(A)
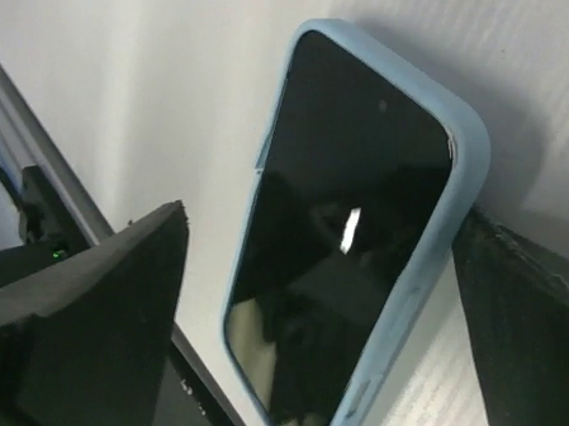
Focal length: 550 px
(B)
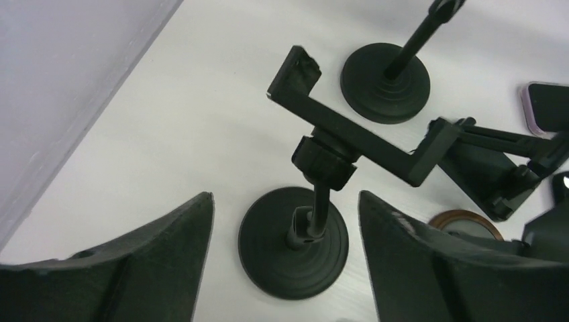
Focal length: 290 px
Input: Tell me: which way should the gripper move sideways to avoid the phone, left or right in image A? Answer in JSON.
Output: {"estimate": "left"}
